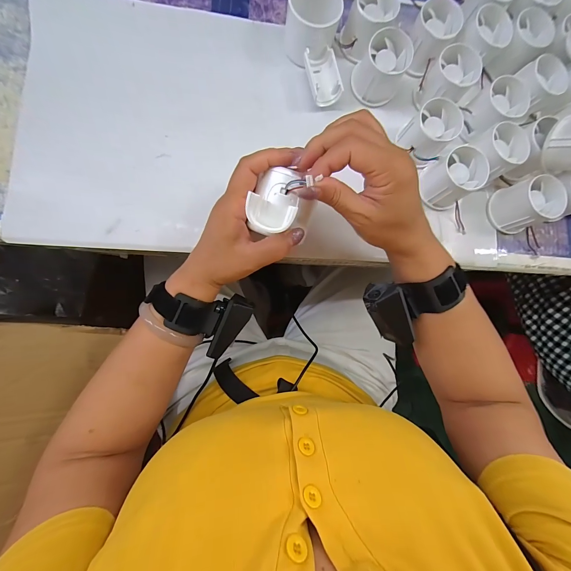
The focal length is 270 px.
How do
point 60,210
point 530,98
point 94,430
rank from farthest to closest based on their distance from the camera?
point 530,98 → point 60,210 → point 94,430

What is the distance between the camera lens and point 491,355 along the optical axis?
10.82 inches

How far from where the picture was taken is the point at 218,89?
1.075 feet

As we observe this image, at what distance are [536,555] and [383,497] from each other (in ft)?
0.286

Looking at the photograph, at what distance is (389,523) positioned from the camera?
168mm

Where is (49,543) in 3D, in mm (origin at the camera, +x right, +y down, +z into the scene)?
(-149, 163, 173)

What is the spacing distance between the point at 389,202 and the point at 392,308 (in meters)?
0.098

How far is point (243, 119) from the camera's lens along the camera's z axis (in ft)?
1.089

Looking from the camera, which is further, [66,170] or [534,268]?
[534,268]

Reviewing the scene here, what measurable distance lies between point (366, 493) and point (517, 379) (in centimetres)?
20.9

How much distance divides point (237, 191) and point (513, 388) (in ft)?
1.072

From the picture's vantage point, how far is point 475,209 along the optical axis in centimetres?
35.3

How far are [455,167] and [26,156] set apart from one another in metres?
0.460

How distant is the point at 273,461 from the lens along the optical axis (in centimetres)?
19.7

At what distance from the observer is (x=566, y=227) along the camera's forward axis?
1.189ft

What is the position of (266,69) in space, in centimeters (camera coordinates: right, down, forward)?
(-2.3, -26.2, 33.4)

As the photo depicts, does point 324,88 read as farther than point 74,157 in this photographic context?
Yes

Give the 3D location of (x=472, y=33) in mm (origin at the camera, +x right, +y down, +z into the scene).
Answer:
(215, -290, 316)

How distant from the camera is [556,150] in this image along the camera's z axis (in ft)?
0.981

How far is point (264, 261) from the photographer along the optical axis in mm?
234

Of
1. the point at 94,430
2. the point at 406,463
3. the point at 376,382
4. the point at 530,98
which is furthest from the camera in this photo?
the point at 376,382

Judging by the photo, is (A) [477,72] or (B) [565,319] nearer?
(A) [477,72]

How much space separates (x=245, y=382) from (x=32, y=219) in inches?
11.42
